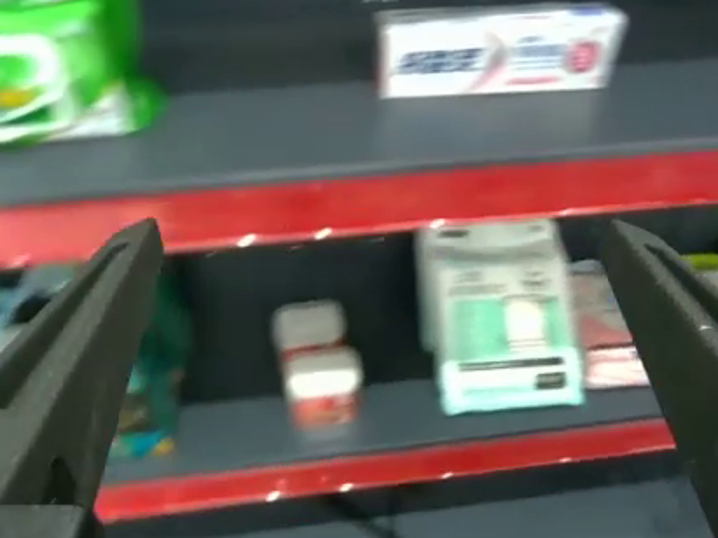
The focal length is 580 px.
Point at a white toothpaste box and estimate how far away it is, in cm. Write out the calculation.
Position in the image: (538, 46)
Edge pixels: (380, 54), (619, 45)
Apparent size = √((619 - 380)² + (54 - 45)²) = 239 px
Physical size ≈ 19.1 cm
Distance = focal length · physical size / apparent size = 580 · 19.1 / 239 = 46.4 cm
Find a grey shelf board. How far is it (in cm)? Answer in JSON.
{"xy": [310, 131], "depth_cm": 44.9}
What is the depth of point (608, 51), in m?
0.456
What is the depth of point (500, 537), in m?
1.008
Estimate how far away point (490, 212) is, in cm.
42.0
